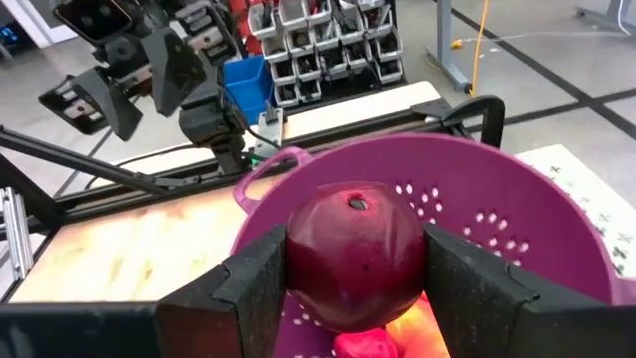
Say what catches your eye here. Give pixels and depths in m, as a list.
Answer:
- dark red ball (355, 252): 0.088 m
- purple colander (518, 215): 0.148 m

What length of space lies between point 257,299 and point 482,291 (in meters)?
0.048

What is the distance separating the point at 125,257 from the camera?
0.506m

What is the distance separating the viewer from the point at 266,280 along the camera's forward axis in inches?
2.98

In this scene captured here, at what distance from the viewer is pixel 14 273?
531mm

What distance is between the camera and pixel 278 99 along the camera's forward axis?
2.250 m

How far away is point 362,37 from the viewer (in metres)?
2.024

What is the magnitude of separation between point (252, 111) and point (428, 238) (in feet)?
7.449

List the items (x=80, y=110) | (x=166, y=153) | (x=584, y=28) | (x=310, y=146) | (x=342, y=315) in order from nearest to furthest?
(x=342, y=315) < (x=80, y=110) < (x=310, y=146) < (x=166, y=153) < (x=584, y=28)

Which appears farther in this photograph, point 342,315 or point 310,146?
point 310,146

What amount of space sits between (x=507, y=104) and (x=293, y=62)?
1.351 m

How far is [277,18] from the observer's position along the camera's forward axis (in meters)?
1.965

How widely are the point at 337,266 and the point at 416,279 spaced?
24 millimetres

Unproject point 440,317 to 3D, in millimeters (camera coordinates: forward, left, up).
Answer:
(86, -33, -37)

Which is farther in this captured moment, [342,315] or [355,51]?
[355,51]

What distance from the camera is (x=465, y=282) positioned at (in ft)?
0.241

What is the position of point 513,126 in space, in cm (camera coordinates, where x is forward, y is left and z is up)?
(177.6, -109.2, 29.3)

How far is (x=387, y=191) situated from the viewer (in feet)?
0.328
